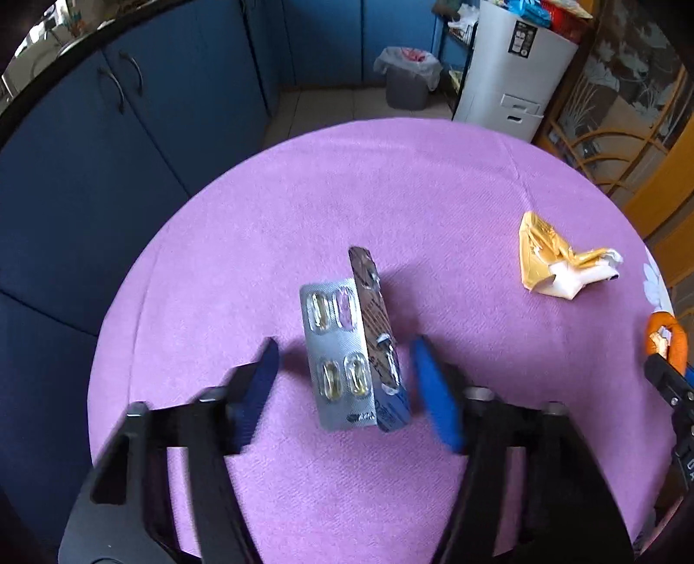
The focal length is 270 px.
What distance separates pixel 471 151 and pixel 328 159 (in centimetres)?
10.8

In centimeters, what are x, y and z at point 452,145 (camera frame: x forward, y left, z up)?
(17.2, -8.0, 9.9)

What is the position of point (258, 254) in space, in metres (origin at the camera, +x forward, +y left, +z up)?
(0.143, 0.048, 0.014)

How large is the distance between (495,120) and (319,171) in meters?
0.948

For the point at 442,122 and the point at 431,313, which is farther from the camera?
the point at 442,122

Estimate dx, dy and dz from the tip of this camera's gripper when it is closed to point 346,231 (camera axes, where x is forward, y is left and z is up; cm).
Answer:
(1.5, -0.1, 6.1)

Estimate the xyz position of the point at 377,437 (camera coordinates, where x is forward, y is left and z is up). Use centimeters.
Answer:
(10.4, -1.4, -7.1)

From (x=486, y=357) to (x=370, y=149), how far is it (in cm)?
15.0

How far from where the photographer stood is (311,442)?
0.104 metres

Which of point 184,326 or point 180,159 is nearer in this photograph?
point 184,326

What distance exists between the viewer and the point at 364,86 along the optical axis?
46.21 inches

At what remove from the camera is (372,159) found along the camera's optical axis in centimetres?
16.7

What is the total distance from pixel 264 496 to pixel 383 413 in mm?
79

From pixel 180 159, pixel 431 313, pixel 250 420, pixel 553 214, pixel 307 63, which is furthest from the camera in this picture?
pixel 307 63

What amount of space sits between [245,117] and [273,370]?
0.973 meters

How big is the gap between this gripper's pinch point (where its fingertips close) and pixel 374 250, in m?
0.053

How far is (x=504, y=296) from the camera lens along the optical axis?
12.7 centimetres

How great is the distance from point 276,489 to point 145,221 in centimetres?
46.9

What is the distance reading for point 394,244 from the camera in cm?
14.1

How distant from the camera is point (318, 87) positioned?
46.27 inches

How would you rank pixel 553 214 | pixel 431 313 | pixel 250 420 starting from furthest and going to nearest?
pixel 553 214, pixel 431 313, pixel 250 420

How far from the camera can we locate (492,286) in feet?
0.424

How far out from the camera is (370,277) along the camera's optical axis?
0.100 m

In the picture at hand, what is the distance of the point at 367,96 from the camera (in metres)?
1.152

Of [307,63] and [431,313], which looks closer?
[431,313]

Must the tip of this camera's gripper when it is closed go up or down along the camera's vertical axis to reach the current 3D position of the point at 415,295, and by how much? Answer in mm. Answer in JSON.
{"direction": "up", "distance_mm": 26}

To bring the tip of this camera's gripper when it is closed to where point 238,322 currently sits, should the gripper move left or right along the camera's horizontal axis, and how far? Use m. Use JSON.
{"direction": "left", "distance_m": 0.054}
